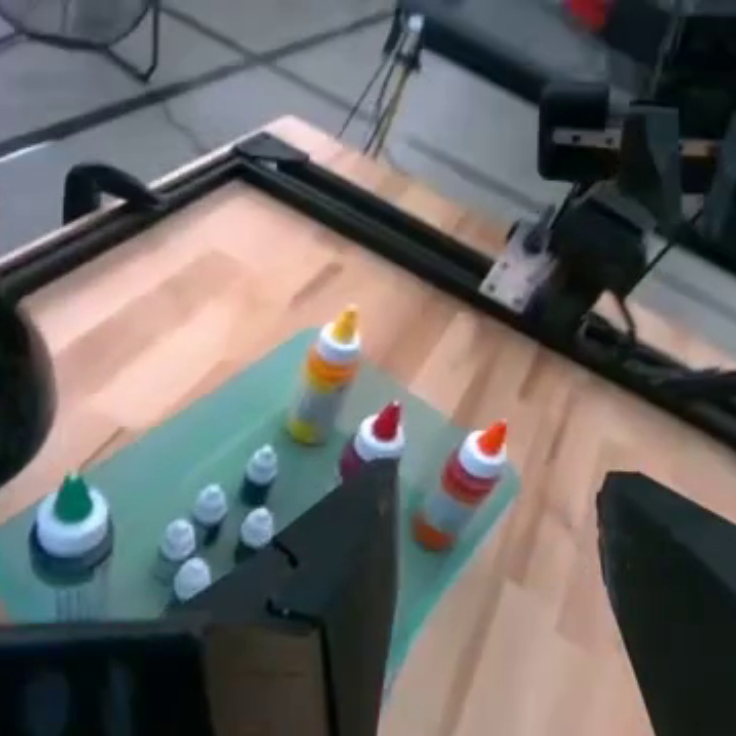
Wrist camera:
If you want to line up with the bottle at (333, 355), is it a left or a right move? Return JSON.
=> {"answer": "left"}
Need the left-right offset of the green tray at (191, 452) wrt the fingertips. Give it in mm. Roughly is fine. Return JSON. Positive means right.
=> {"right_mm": -181}
